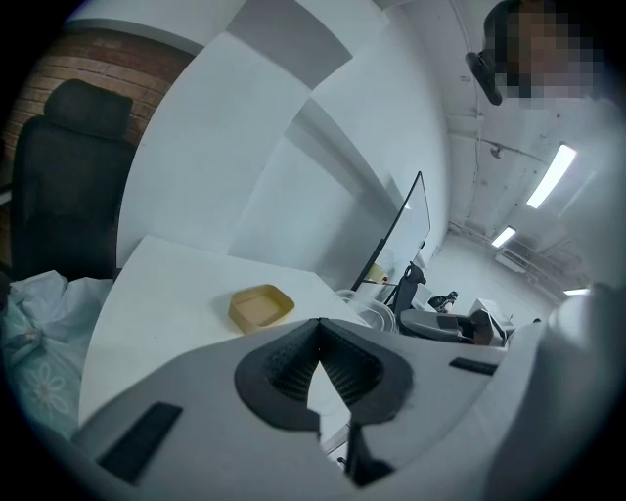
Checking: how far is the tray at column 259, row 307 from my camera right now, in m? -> 0.361 m
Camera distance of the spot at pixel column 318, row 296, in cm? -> 60.7 cm
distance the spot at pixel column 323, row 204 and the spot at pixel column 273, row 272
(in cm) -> 53.0 cm
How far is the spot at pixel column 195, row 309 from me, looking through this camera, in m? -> 0.243 m
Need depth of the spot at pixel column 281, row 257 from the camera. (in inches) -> 34.9 in
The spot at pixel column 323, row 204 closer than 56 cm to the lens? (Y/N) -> N
